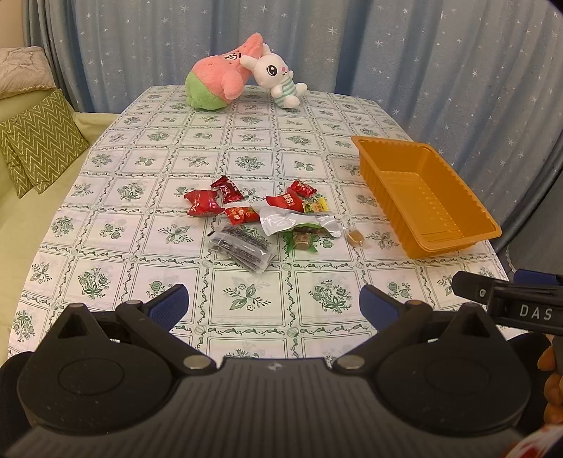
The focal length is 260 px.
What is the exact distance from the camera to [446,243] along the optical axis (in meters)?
0.30

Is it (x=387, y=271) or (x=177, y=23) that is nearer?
(x=387, y=271)

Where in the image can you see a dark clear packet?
[243,247]

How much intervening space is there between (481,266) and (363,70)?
76.5 centimetres

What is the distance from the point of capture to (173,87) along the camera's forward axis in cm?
73.3

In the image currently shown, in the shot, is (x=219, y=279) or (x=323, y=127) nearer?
(x=219, y=279)

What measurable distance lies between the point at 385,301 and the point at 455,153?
3.525 feet

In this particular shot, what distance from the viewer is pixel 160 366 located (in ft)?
0.18

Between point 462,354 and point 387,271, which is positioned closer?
point 462,354

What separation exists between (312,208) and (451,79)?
0.85 metres

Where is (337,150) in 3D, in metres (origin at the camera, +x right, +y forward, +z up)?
(0.135, 0.534, 0.155)

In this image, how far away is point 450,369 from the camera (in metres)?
0.05

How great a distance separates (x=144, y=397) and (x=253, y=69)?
674 mm

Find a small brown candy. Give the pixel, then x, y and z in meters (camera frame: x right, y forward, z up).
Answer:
(355, 237), at (0.117, 0.365, -0.020)

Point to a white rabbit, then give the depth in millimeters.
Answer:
(276, 81), 594 millimeters

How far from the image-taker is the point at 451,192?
0.43m

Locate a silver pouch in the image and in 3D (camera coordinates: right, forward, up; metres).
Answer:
[294, 222], at (0.027, 0.348, 0.001)

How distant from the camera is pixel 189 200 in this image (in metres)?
0.39

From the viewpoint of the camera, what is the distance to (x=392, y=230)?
0.40m

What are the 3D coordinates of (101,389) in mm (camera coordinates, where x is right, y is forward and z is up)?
(-40, 42, -39)

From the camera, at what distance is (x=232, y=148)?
498 mm
